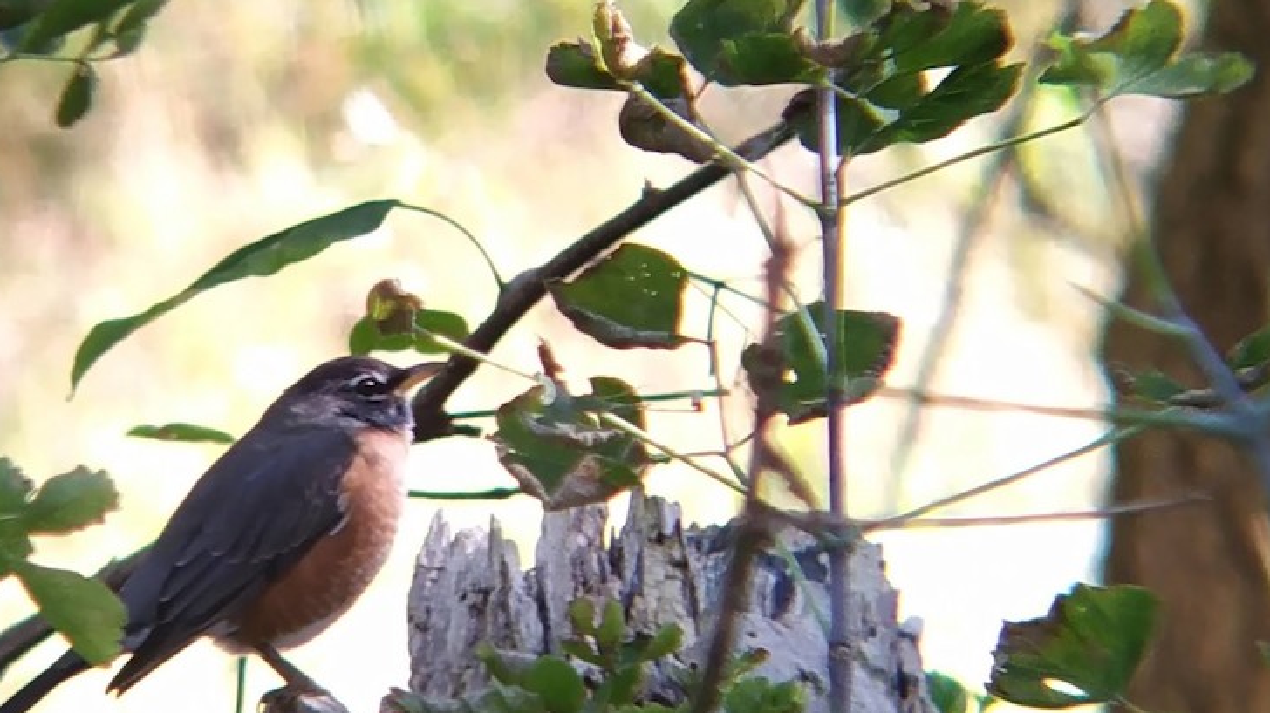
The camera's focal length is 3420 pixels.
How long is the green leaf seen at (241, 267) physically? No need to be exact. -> About 12 cm.
